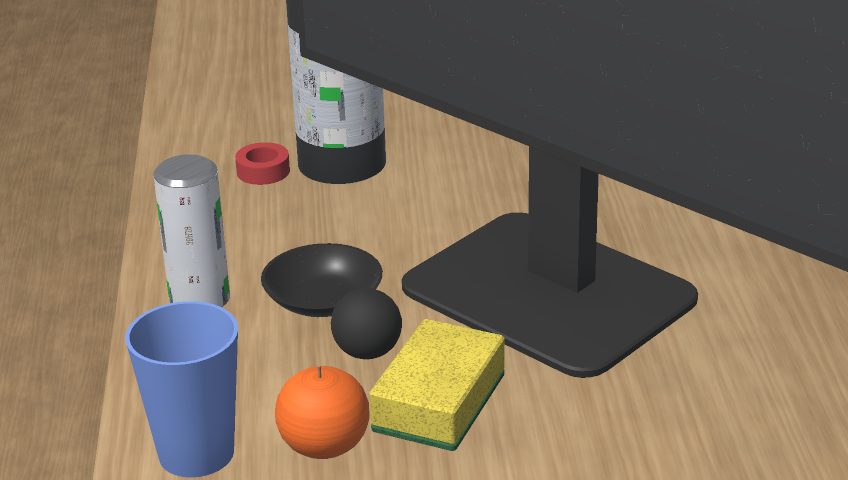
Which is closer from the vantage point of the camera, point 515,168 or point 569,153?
point 569,153

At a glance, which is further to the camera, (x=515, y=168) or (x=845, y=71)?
(x=515, y=168)

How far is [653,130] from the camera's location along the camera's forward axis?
1306mm

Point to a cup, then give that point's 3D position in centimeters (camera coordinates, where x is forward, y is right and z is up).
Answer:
[189, 388], at (121.7, -16.9, -10.7)

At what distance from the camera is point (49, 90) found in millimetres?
3701

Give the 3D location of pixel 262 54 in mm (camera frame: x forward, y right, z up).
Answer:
(1907, -182, 209)

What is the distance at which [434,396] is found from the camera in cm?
128.6

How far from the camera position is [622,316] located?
1.423 metres

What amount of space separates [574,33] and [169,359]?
1.319 feet

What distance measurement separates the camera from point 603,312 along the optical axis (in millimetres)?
1429

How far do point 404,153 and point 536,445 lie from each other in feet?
1.590

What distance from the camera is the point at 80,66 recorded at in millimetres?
3801

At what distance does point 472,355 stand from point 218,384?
8.42 inches

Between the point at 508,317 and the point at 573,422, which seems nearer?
the point at 573,422

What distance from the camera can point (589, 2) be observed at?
4.259 feet

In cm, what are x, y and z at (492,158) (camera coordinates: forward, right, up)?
(168.6, 6.8, 8.1)

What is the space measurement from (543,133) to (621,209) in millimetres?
229

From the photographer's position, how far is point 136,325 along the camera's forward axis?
4.101 feet
